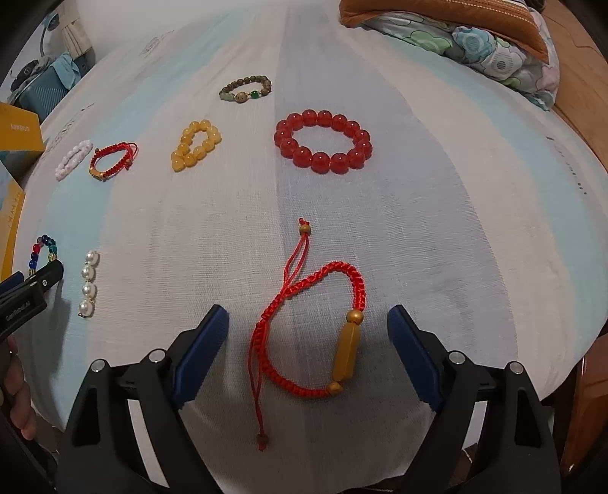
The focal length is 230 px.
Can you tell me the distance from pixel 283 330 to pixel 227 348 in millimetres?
30

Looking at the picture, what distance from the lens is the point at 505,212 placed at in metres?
0.148

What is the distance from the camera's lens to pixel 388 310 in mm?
115

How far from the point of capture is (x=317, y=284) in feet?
0.394

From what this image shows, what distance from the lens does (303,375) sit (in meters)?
0.100

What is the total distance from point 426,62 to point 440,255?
1.630ft

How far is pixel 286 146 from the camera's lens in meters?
0.158

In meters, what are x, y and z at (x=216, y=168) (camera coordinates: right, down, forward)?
(-0.068, -0.058, 0.154)

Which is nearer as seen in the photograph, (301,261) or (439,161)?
(301,261)

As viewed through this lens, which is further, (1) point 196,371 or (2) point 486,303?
(2) point 486,303

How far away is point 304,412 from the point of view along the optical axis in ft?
0.302

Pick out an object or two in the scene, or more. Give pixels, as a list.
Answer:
- red cord bracelet (312,331)

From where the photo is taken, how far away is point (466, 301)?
117 mm

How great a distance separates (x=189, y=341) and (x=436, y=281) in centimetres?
13.1

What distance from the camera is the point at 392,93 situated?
0.223 m

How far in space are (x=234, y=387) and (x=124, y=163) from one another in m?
0.205

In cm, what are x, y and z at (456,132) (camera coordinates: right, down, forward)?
(15.7, -12.4, 19.3)

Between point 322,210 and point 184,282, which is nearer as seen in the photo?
point 184,282
